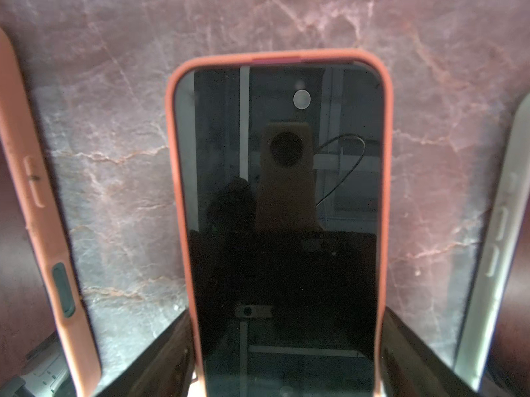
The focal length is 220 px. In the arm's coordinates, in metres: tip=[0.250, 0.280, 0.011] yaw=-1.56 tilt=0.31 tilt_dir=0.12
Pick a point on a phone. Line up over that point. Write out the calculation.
Phone: at (279, 121)
Spot straight below the gripper: (284, 322)
Gap right in the image ≈ -0.002 m
Gap up in the image ≈ 0.075 m
Image right, in the arm's axes = (cos(yaw), sin(yaw)) = (cos(-1.56), sin(-1.56)) = (0.011, -1.000)
Image up, in the arm's axes = (-sin(yaw), cos(yaw)) = (1.000, 0.011)
Move = gap right × image right + gap up × image up = -0.002 × (0.011, -1.000) + 0.075 × (1.000, 0.011) = (0.075, 0.003) m
Target = tip + move = (0.250, 0.280) + (0.075, 0.003) = (0.325, 0.283) m
Distance to move = √(0.075² + 0.003²) = 0.075 m
Lined up to begin with (within 0.02 m)? 0.075 ≥ 0.02, so no
